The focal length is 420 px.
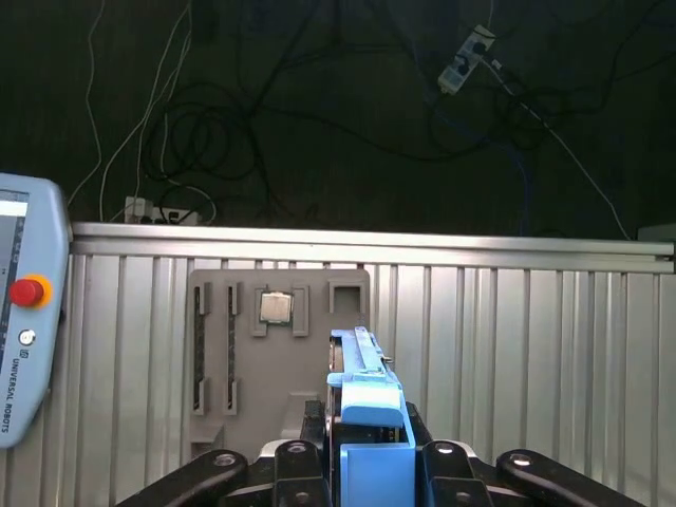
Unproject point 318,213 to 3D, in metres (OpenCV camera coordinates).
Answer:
(-0.062, -0.140, 1.303)

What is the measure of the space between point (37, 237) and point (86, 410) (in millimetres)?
203

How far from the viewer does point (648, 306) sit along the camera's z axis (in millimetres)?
493

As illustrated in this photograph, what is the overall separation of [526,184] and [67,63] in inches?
59.54

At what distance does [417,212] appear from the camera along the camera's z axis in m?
1.308

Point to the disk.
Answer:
[364,385]

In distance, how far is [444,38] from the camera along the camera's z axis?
129.6 centimetres

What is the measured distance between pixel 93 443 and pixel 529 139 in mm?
1356

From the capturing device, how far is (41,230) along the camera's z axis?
0.446 metres

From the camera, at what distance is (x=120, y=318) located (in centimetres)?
47.9

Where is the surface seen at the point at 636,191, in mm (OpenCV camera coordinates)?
(954, -215, 1322)

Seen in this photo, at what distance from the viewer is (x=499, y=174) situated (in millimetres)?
1314

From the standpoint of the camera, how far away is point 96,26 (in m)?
1.320

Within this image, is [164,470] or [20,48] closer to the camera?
[164,470]

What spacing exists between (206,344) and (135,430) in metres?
0.131

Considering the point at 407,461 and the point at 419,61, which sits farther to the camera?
the point at 419,61

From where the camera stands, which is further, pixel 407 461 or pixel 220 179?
pixel 220 179

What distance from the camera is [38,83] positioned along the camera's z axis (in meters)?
1.317
